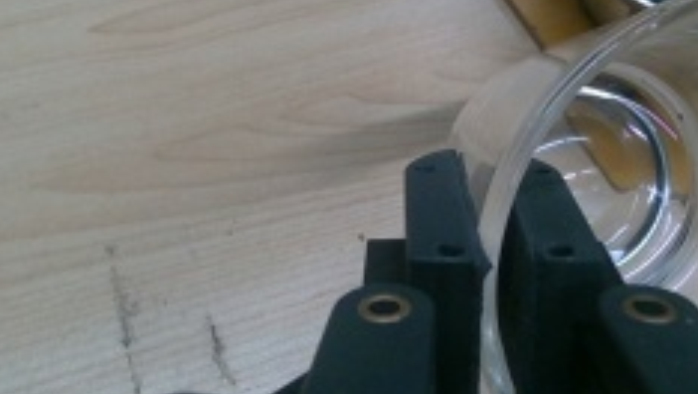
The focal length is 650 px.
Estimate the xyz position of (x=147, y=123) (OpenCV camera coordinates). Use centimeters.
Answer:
(-6.1, -2.3, 20.4)

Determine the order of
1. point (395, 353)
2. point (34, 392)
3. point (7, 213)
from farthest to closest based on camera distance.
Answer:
point (7, 213) → point (34, 392) → point (395, 353)

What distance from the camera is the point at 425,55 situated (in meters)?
0.22

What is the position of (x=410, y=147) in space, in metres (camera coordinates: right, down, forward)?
(0.020, -0.016, 0.203)

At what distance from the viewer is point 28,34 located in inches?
8.59

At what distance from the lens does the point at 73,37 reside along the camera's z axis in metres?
0.22

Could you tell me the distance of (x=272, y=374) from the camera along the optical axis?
0.17 metres

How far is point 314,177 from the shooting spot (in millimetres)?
197

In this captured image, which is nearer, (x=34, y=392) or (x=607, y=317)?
(x=607, y=317)

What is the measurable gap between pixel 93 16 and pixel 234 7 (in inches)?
1.82

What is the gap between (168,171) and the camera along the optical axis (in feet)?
0.64

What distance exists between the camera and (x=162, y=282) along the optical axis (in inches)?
7.09

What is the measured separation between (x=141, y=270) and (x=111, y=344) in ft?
0.07

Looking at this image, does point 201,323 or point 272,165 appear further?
point 272,165

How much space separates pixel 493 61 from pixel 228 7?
95mm

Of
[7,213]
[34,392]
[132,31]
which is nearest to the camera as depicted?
[34,392]

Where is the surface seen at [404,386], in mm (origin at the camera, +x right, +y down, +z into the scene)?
(5, 18, 62)

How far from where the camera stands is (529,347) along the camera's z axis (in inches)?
3.19

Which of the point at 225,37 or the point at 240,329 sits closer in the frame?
the point at 240,329

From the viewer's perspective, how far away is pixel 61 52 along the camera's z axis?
0.708ft

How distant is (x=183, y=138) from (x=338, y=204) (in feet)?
0.17

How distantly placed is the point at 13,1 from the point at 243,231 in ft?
0.39

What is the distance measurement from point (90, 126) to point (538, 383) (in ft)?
0.54
